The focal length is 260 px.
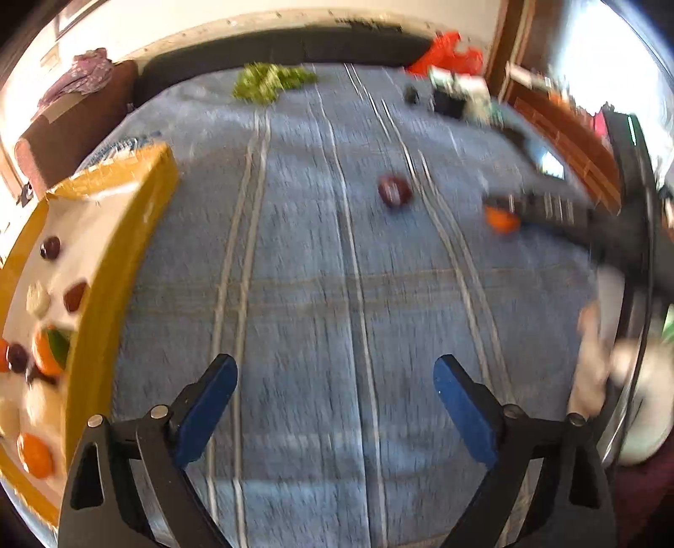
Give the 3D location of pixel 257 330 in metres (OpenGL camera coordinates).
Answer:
(-0.043, -0.025, -0.136)

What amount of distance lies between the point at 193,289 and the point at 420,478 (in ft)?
0.552

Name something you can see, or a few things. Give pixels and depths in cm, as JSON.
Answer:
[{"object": "yellow box", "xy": [139, 202], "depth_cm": 14.2}]

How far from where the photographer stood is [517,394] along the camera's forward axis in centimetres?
11.9

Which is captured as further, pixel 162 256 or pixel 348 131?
pixel 348 131

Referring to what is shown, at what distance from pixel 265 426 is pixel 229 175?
203 millimetres

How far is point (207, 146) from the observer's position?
0.234m

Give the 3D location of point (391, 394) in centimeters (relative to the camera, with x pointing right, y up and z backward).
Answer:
(2.8, -5.6, -12.1)

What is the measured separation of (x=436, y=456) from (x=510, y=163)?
0.343 meters

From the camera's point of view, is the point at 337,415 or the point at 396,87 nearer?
the point at 337,415

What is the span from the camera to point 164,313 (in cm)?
13.5

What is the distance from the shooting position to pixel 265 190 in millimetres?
195

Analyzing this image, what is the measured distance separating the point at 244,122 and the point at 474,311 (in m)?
0.316

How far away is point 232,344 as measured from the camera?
13.0 centimetres

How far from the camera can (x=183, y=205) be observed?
18.6 centimetres

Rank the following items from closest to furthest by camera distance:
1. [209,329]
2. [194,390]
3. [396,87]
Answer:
[194,390] < [209,329] < [396,87]

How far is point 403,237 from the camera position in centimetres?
17.7

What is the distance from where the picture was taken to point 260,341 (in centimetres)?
13.3
